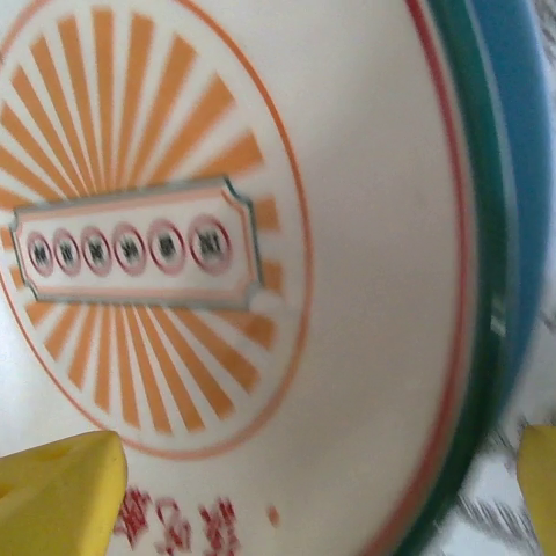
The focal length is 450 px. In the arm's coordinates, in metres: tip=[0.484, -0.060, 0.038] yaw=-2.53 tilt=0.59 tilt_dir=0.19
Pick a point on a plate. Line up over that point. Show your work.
Plate: at (228, 220)
Where the gripper would land: (334, 437)
Offset right in the picture ~ -0.025 m
Offset up in the picture ~ 0.046 m
Picture right, in the arm's axes = (cos(yaw), sin(yaw)) = (cos(-2.53), sin(-2.53)) = (-0.819, -0.574)
Picture up, in the arm's axes = (-sin(yaw), cos(yaw)) = (0.574, -0.819)
Move = offset right * picture right + offset up * picture up = -0.025 * (-0.819, -0.574) + 0.046 * (0.574, -0.819) = (0.047, -0.023) m
Goal = tip + move = (0.484, -0.060) + (0.047, -0.023) = (0.531, -0.083) m
Distance to move = sqrt(0.047**2 + (-0.023)**2) = 0.052 m
Already lined up (within 0.02 m)? 0.052 >= 0.02, so no
